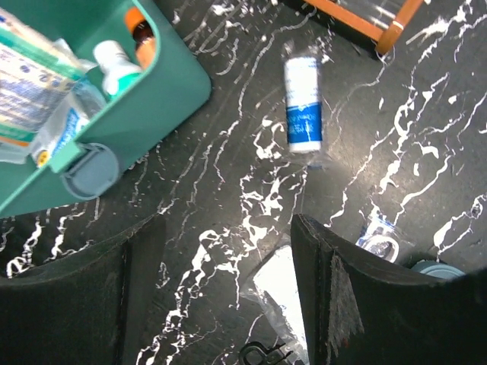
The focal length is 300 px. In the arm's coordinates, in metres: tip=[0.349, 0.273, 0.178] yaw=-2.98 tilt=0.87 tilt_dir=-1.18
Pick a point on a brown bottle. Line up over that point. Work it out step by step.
Brown bottle: at (138, 26)
Going straight down, the gripper lands at: (272, 196)
Gap right in the picture ≈ -0.122 m
Gap up in the picture ≈ 0.162 m
Picture right, in the arm's axes = (cos(yaw), sin(yaw)) = (cos(-2.98), sin(-2.98)) = (-0.987, -0.161)
Picture up, in the arm's axes = (-sin(yaw), cos(yaw)) = (0.161, -0.987)
Move = gap right · picture right + gap up · picture up = -0.122 · (-0.987, -0.161) + 0.162 · (0.161, -0.987) = (0.146, -0.140) m
Target = tip + move = (0.349, 0.273) + (0.146, -0.140) = (0.495, 0.133) m
Distance to move = √(0.146² + (-0.140)²) = 0.202 m
Lined up to begin with (within 0.02 m)? 0.202 ≥ 0.02, so no
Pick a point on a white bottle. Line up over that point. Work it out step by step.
White bottle: at (120, 72)
Going straight down, the gripper lands at: (272, 196)
Gap right in the picture ≈ -0.137 m
Gap up in the picture ≈ 0.118 m
Picture right, in the arm's axes = (cos(yaw), sin(yaw)) = (cos(-2.98), sin(-2.98)) = (-0.987, -0.161)
Picture up, in the arm's axes = (-sin(yaw), cos(yaw)) = (0.161, -0.987)
Move = gap right · picture right + gap up · picture up = -0.137 · (-0.987, -0.161) + 0.118 · (0.161, -0.987) = (0.154, -0.094) m
Target = tip + move = (0.349, 0.273) + (0.154, -0.094) = (0.503, 0.179) m
Distance to move = √(0.154² + (-0.094)²) = 0.180 m
Lined up to begin with (within 0.02 m)? 0.180 ≥ 0.02, so no
